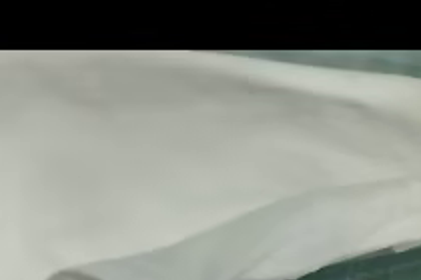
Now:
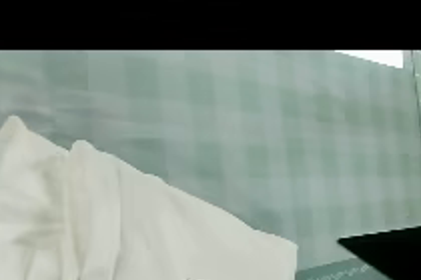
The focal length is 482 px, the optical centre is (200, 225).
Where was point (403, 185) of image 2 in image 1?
out of view
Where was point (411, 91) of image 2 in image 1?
out of view
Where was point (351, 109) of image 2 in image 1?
out of view
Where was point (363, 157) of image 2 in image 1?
out of view
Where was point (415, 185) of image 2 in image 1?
out of view
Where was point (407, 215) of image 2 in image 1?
out of view
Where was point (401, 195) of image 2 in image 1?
out of view
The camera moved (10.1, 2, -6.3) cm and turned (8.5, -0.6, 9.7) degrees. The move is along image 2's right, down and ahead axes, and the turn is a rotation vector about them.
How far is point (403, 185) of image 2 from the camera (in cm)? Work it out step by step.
Same point in image 1: out of view, so can't triangulate
Estimated depth ≈ 80.6 cm
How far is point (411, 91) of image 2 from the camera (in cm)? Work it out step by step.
Same point in image 1: out of view, so can't triangulate
Estimated depth ≈ 85.1 cm
